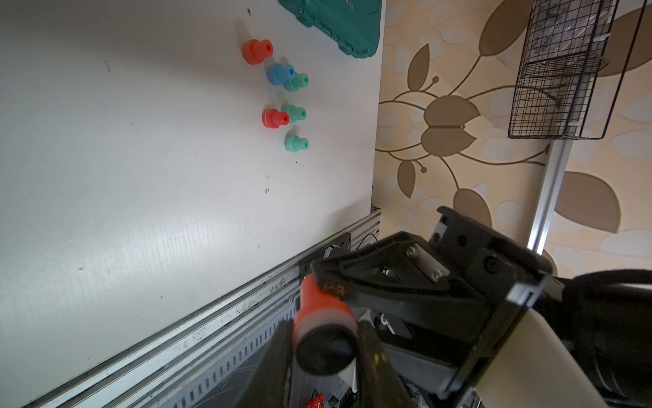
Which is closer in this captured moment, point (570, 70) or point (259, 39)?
point (259, 39)

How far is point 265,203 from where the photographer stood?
372 millimetres

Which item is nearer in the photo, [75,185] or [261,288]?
[75,185]

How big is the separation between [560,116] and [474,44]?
0.247 meters

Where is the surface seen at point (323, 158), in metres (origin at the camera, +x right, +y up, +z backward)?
(-0.003, 0.087, -0.478)

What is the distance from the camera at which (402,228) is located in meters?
0.758

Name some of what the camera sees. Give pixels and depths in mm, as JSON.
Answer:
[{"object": "dark round cap", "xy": [326, 347], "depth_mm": 82}, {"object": "red stamp", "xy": [322, 310], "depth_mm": 85}]

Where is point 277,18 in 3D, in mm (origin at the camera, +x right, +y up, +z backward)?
(-70, 253, -332)

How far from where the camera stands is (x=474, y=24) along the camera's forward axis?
1.816 feet

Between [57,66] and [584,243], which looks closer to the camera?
[57,66]

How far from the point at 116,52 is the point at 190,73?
2.47 inches

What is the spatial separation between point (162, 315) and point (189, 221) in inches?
4.26

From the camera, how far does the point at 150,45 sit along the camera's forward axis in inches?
8.77

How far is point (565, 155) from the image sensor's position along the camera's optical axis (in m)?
0.480

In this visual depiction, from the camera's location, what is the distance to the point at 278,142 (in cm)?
37.4

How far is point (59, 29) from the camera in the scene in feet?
0.582

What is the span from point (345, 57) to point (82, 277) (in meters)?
0.516

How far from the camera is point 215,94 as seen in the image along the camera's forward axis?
0.280 m
